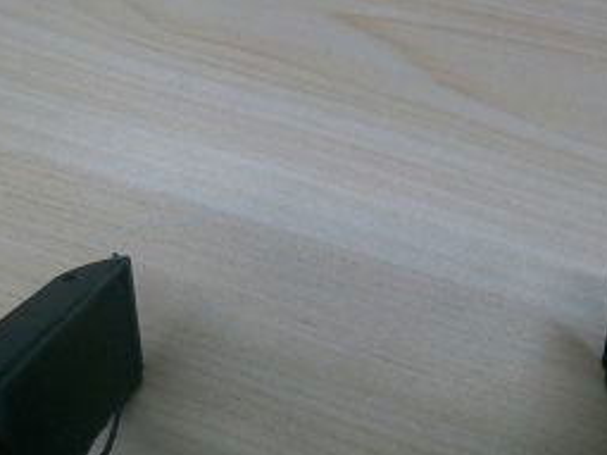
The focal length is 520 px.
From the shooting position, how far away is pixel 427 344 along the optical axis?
0.102 m

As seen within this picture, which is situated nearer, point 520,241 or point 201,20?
point 520,241

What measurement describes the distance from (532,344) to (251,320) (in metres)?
0.057

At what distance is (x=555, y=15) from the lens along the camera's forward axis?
0.147 meters

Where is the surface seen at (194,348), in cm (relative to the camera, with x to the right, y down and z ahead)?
(-2.2, 2.4, 10.3)

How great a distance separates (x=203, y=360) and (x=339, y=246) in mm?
37

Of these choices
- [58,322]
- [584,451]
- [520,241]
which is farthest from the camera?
[520,241]

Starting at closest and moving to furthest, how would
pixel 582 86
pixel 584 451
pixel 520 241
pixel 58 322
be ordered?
pixel 58 322 → pixel 584 451 → pixel 520 241 → pixel 582 86

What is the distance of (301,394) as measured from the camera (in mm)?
98

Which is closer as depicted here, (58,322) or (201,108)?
(58,322)

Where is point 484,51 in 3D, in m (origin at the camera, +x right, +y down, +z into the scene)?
(0.050, -0.048, 0.141)

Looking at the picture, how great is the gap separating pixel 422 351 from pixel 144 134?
3.32 inches

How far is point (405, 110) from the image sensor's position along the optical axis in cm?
13.2

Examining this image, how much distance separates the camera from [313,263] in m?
0.112

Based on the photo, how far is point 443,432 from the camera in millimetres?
93

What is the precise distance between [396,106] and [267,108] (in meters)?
0.033

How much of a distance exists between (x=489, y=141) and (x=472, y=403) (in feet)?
0.210

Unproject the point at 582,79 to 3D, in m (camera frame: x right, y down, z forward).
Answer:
(0.074, -0.039, 0.135)

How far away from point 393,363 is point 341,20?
3.87 inches

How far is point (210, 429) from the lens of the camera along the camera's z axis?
0.095m

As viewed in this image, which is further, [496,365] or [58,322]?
[496,365]

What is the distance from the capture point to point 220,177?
12.3 cm

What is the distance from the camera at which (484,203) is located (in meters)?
0.117
